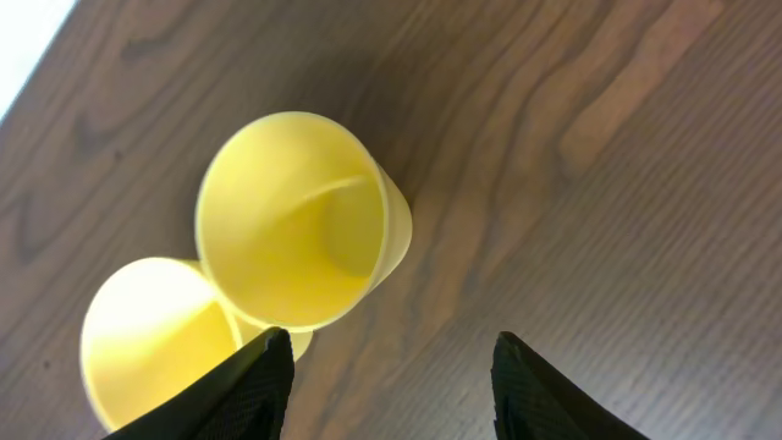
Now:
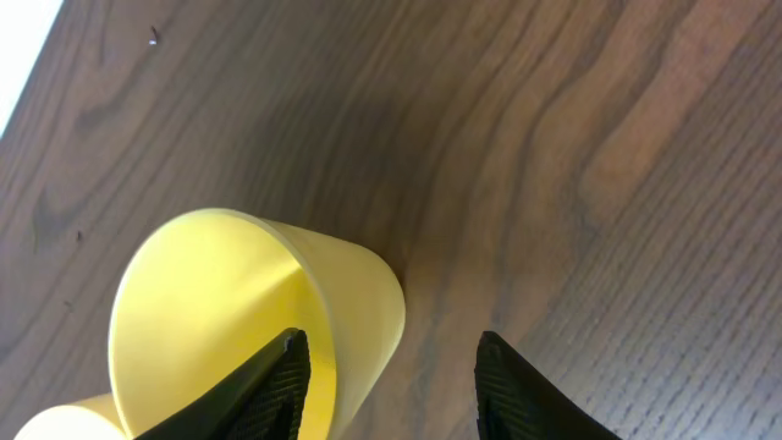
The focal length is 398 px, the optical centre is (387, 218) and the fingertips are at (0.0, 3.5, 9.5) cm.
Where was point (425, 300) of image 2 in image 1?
[429, 222]
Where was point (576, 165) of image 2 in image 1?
[558, 129]
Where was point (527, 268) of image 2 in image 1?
[512, 205]
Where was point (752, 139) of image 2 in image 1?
[688, 121]
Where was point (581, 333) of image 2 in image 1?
[548, 256]
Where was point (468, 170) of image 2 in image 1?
[474, 126]
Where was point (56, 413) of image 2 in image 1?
[149, 263]
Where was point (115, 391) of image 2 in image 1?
[203, 258]
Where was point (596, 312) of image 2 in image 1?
[562, 241]
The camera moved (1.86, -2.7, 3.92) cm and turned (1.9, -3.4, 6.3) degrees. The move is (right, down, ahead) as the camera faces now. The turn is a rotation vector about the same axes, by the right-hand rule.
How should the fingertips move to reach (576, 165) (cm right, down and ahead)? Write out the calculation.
Match in image 1: (558, 129)
Lens distortion: small
Corrected for the turn = (558, 129) rotated by (-1.9, 3.4, -6.3) degrees = (575, 121)
Shift in y = 121 − 165 = -44 px
Pixels from centre = 121 − 218 = -97 px
Depth = (focal length × move down − pixels from centre × move ahead) ÷ shift = (398 × (-2.7) − (-97) × 3.92) ÷ (-44) = (-1074.6 − (-380.24)) ÷ (-44) = -694.36 ÷ (-44) = 15.8 cm
Right of the camera = (x − centre x) × depth ÷ focal length = (576 − 387) × 15.8 ÷ 398 = 7.5 cm
Down from the camera = (y − centre y) × depth ÷ focal length = (165 − 218) × 15.8 ÷ 398 = -2.1 cm
From the fingertips = (right, down, depth) − fingertips = (7.5, -2.1, 15.8) − (0.0, 3.5, 9.5) = (7.5, -5.6, 6.3) cm
Between the fingers? no
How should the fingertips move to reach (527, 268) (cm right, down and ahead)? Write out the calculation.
Match in image 1: (512, 205)
Lens distortion: small
Corrected for the turn = (512, 205) rotated by (-1.9, 3.4, -6.3) degrees = (537, 203)
Shift in y = 203 − 268 = -65 px
Pixels from centre = 203 − 218 = -15 px
Depth = (focal length × move down − pixels from centre × move ahead) ÷ shift = (398 × (-2.7) − (-15) × 3.92) ÷ (-65) = (-1074.6 − (-58.8)) ÷ (-65) = -1015.8 ÷ (-65) = 15.6 cm
Right of the camera = (x − centre x) × depth ÷ focal length = (527 − 387) × 15.6 ÷ 398 = 5.5 cm
Down from the camera = (y − centre y) × depth ÷ focal length = (268 − 218) × 15.6 ÷ 398 = 2.0 cm
From the fingertips = (right, down, depth) − fingertips = (5.5, 2.0, 15.6) − (0.0, 3.5, 9.5) = (5.5, -1.5, 6.1) cm
Between the fingers? no
